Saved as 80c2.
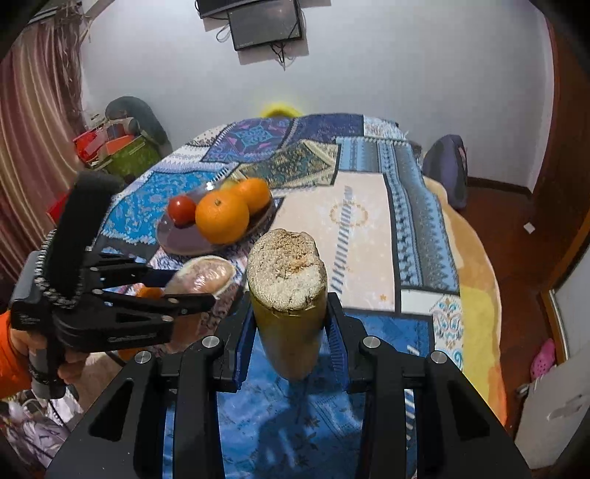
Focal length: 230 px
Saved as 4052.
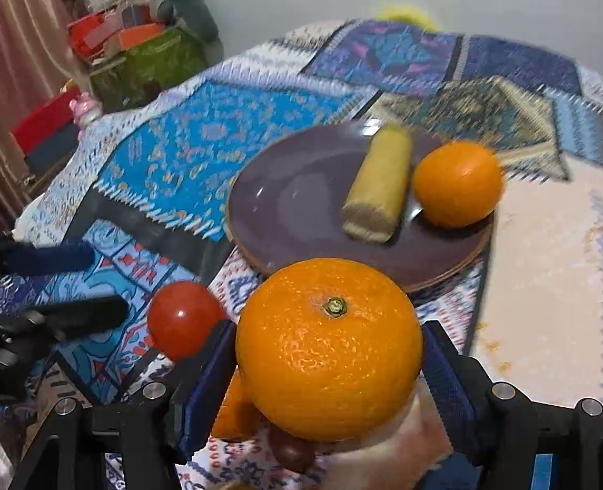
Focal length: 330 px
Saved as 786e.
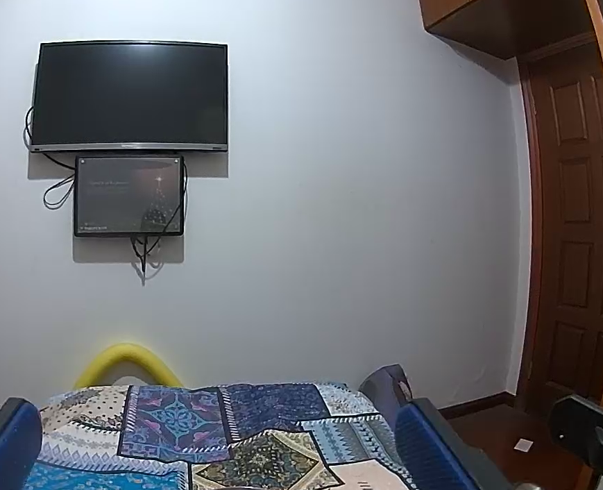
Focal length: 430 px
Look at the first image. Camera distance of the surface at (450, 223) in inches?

10.9 inches

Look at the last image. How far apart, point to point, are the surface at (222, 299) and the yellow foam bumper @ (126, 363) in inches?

17.3 inches

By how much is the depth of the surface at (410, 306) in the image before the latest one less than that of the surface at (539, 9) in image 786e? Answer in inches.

56.2 inches

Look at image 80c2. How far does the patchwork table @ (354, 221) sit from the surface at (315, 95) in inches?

46.5 inches

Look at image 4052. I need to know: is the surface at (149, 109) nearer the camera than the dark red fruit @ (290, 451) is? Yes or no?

no

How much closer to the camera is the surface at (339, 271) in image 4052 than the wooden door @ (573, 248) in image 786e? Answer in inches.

69.4 inches

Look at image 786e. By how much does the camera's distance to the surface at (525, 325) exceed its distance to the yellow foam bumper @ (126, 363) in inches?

29.0 inches

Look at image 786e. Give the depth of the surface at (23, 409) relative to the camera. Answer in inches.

3.5 inches

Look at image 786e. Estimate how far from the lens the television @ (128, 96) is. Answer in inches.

54.1 inches

